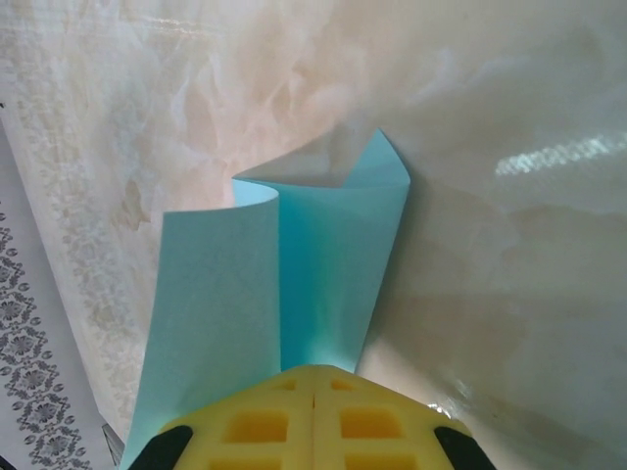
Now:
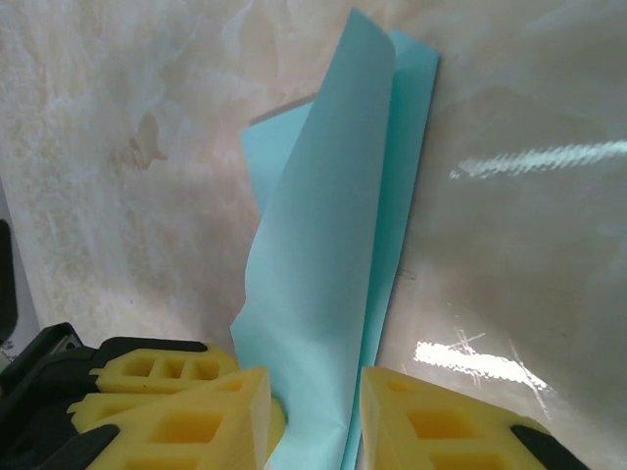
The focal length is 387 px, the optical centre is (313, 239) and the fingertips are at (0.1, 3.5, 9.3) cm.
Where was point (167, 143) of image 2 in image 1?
[148, 206]
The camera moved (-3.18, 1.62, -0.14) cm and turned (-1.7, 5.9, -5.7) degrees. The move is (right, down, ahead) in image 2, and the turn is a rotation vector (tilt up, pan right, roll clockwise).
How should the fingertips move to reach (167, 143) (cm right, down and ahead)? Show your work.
Same point in image 1: (148, 206)
Lens distortion: small
Without the rotation = (148, 206) rotated by (1.7, -5.9, 5.7) degrees = (103, 173)
Disparity in x = 103 - 167 = -64 px
Pixels from centre = 103 - 313 = -210 px
Depth = (focal length × move right - pixels from centre × move ahead) / disparity = (387 × (-3.18) - (-210) × (-0.14)) / (-64) = (-1230.66 - 29.4) / (-64) = -1260.06 / (-64) = 19.7 cm
Right of the camera = (x - centre x) × depth / focal length = (167 - 313) × 19.7 / 387 = -7.4 cm
Down from the camera = (y - centre y) × depth / focal length = (143 - 239) × 19.7 / 387 = -4.9 cm
From the fingertips = (right, down, depth) - fingertips = (-7.4, -4.9, 19.7) - (0.1, 3.5, 9.3) = (-7.5, -8.4, 10.4) cm
Between the fingers? no
